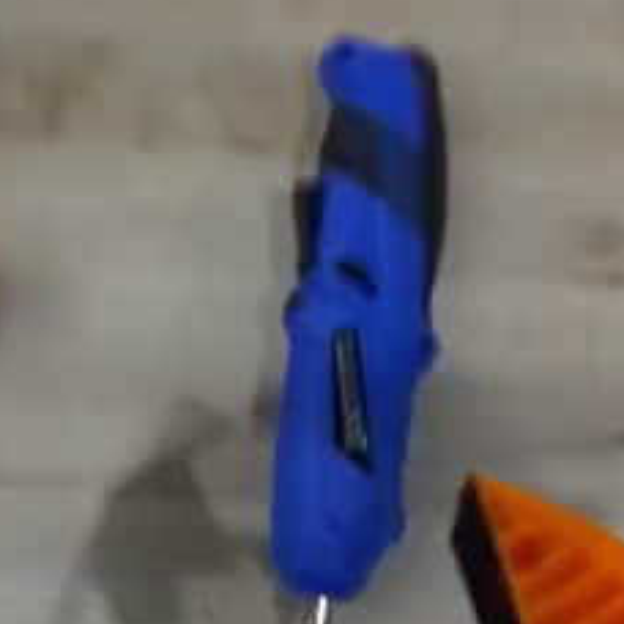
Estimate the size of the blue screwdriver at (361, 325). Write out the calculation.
True span ≈ 19.5 cm
Endpoints: (340, 600), (383, 46)
Apparent span = √((383 - 340)² + (600 - 46)²) = 556 px
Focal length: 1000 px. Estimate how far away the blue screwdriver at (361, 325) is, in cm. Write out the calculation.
Distance from the camera = focal length · true span / apparent span = 1000 · 19.5 / 556 = 35.1 cm
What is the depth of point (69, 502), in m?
0.39
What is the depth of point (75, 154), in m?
0.39
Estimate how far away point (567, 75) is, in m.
0.38
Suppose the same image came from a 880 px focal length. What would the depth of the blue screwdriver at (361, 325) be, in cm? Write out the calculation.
Distance from the camera = focal length · true span / apparent span = 880 · 19.5 / 556 = 30.9 cm
